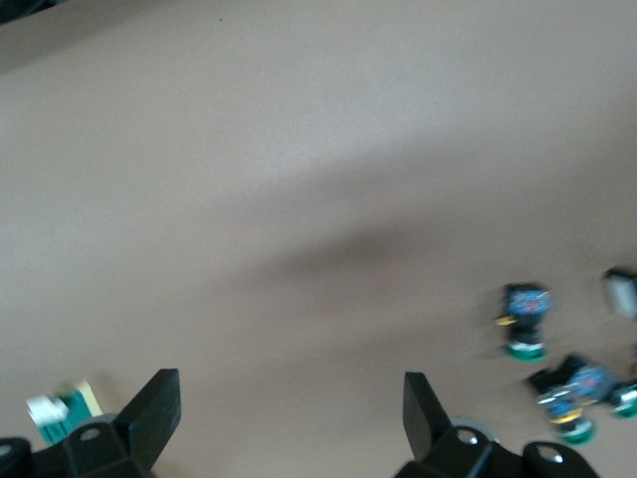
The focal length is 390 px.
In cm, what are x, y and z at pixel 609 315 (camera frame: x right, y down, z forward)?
(32.0, 8.3, 42.3)

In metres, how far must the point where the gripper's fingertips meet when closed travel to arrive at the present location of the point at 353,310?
0.282

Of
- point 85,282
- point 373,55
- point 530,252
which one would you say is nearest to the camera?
point 373,55

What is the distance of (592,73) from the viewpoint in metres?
0.373

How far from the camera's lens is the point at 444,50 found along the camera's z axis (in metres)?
0.378

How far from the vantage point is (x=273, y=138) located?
1.334 ft

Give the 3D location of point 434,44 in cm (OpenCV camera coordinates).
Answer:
(11.2, -19.4, 37.7)

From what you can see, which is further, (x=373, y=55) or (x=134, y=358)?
(x=134, y=358)

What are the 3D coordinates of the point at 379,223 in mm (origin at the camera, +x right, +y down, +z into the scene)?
(63, -18, 418)

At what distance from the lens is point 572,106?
1.249ft

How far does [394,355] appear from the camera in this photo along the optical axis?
450mm

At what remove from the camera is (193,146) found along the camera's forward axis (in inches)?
16.29

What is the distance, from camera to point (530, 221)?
0.407m

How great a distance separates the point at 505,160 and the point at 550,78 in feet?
0.290

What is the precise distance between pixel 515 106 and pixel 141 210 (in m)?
0.412

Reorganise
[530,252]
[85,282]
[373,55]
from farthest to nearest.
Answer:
[85,282]
[530,252]
[373,55]

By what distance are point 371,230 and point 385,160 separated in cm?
7.6

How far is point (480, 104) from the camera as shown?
1.267 feet

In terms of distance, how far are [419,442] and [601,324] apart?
0.412 m

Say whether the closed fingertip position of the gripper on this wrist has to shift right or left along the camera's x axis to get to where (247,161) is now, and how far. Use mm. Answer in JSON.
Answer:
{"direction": "left", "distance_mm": 68}

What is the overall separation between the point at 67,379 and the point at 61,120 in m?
0.318

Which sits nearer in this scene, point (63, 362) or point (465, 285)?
point (465, 285)

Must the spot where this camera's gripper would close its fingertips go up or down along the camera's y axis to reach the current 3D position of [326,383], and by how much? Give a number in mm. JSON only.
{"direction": "down", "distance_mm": 113}

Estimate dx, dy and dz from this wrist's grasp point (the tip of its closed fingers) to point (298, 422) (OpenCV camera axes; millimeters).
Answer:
(-18, 167, 314)

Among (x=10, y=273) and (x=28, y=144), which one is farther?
(x=10, y=273)

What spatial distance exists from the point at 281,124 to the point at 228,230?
12.9 cm

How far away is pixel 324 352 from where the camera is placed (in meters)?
0.454
